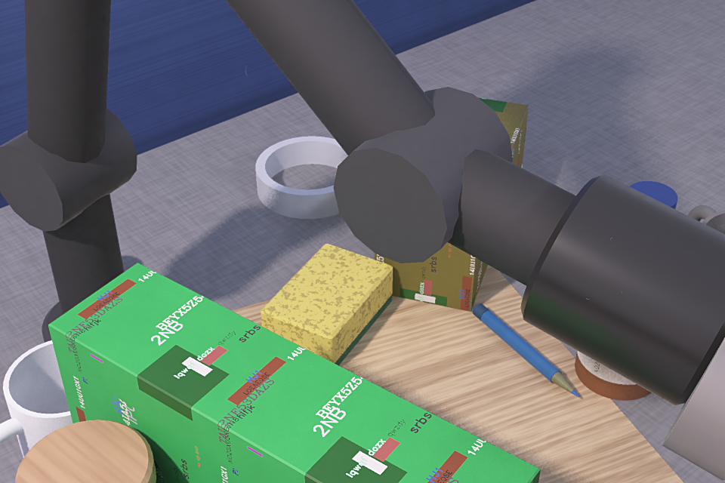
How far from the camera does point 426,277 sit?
75.7cm

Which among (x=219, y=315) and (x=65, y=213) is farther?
(x=65, y=213)

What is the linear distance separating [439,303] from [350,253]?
7.5 cm

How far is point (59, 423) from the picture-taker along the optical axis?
579mm

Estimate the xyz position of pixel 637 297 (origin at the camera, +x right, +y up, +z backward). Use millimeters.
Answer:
(108, -22, -407)

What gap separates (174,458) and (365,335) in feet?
0.883

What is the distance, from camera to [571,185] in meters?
0.897

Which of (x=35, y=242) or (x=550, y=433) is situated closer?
(x=550, y=433)

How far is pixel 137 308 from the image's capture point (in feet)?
1.680

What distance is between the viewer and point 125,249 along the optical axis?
2.713ft

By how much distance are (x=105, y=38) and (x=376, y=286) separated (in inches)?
10.67

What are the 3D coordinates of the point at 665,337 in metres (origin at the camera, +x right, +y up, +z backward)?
(0.118, -0.038, -0.404)

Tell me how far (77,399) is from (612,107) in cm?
65.0

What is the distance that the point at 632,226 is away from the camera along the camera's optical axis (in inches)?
16.34

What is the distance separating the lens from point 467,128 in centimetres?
46.0

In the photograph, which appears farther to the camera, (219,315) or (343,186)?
(219,315)

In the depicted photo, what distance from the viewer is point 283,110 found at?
1.001m
